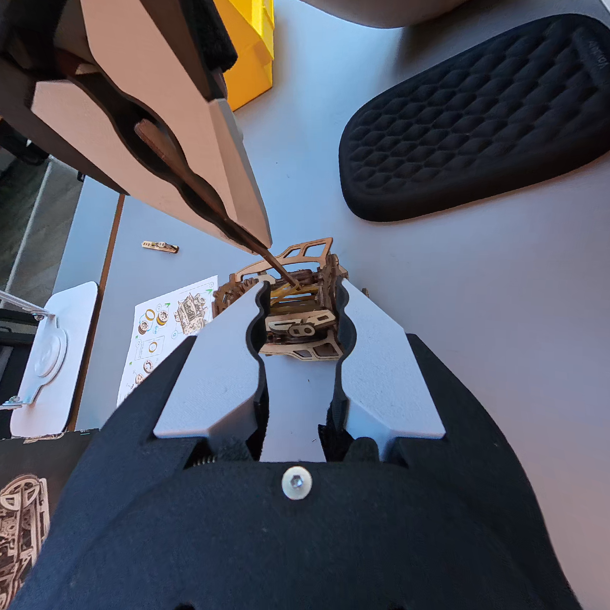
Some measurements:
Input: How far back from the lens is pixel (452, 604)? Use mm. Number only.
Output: 37
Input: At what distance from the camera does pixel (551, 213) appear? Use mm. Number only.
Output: 163
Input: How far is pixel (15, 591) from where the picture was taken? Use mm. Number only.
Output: 215
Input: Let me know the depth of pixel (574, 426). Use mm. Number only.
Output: 134
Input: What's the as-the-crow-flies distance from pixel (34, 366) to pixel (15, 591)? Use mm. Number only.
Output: 301
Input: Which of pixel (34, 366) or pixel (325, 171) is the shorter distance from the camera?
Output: pixel (325, 171)
